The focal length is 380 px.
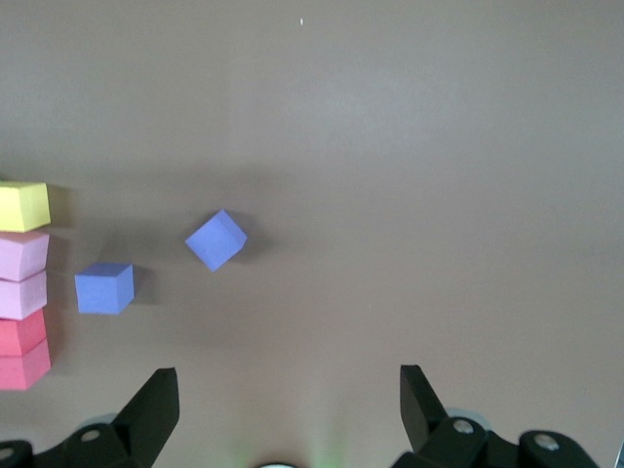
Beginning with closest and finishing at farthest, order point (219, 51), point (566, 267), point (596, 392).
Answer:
point (219, 51), point (566, 267), point (596, 392)

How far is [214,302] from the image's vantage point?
25.02 inches

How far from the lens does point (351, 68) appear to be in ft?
1.804

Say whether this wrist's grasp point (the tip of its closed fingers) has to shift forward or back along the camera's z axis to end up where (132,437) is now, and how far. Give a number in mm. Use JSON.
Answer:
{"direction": "back", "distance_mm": 50}

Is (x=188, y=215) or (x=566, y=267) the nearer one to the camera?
(x=188, y=215)

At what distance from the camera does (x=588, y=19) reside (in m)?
0.544

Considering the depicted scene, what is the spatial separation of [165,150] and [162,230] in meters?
0.126

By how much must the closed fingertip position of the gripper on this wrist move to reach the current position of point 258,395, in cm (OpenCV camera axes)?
(-9.0, 23.1, 52.0)

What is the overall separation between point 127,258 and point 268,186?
0.260 meters

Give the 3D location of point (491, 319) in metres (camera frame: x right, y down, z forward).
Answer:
(0.312, 0.147, 0.661)

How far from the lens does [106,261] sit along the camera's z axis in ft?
2.003

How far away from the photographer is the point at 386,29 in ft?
1.767

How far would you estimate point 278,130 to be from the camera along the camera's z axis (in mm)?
568

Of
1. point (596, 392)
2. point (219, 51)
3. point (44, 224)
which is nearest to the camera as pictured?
point (219, 51)

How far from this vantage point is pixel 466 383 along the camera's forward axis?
69.2 cm

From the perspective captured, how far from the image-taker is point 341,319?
2.135 ft

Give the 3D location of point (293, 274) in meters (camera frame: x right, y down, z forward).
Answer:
(-0.034, 0.064, 0.627)

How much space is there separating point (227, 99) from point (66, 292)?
41.4 centimetres

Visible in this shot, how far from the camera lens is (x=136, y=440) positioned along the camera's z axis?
115 mm

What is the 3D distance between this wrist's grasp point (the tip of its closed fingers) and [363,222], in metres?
0.461

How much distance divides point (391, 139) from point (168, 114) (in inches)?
13.27

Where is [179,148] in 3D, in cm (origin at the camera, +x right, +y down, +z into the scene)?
(-20.3, -13.2, 56.9)

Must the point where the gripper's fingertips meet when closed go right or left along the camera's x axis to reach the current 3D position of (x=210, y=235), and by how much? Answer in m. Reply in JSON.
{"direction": "left", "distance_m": 0.139}

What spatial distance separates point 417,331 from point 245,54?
529 mm

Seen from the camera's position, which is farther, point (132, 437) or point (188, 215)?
point (188, 215)

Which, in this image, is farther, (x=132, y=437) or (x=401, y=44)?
(x=401, y=44)

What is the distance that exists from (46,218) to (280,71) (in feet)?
1.396
